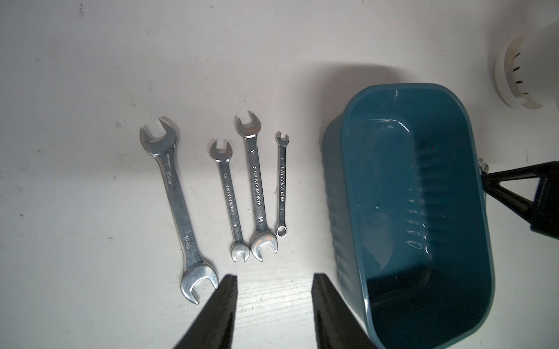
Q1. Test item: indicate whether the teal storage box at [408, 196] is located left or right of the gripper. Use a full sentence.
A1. With respect to the fingers, the teal storage box at [408, 196] is located on the right.

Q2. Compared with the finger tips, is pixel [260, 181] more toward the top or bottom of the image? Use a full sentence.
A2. Pixel [260, 181] is nearer the top of the image than the finger tips.

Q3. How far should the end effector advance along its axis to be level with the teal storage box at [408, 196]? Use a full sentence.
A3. Depth-wise, along the approach, the teal storage box at [408, 196] lies in front of the fingers by 6 in.

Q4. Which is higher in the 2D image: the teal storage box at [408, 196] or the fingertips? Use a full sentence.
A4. In the 2D image, the teal storage box at [408, 196] appears higher than the fingertips.

